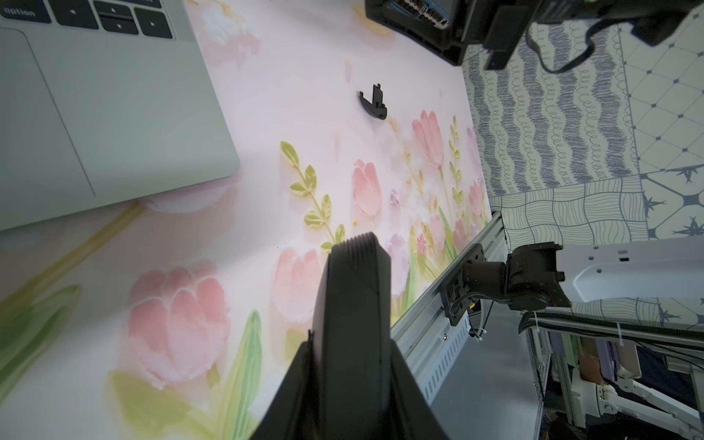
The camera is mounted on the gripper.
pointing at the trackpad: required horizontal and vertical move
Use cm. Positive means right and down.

[-15.2, -4.1]

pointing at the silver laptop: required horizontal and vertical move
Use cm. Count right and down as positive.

[-13.8, -6.4]

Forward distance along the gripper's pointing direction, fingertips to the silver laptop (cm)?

8.9

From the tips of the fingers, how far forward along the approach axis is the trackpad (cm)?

5.7

